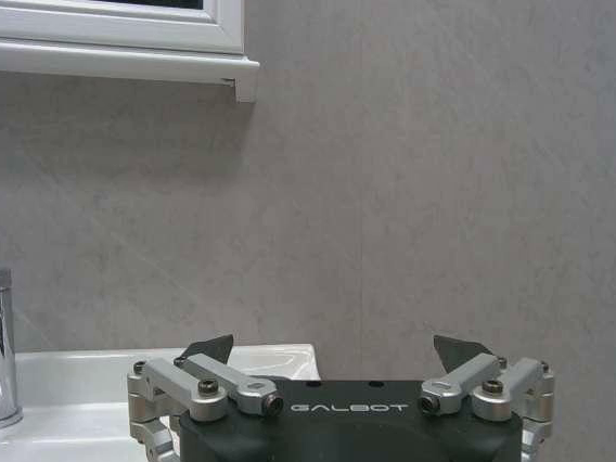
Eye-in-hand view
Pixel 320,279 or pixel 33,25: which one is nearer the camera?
Pixel 33,25.

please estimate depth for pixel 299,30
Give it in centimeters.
Approximately 65.2 centimetres.

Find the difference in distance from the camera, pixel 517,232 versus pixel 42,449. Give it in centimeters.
Approximately 22.8 centimetres.

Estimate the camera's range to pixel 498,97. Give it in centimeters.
Approximately 70.0 centimetres.

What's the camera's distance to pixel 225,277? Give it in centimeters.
Approximately 63.6 centimetres.

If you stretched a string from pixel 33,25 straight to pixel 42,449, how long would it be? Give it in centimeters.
Approximately 48.9 centimetres.

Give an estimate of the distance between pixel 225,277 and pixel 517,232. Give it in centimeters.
Approximately 48.8 centimetres.

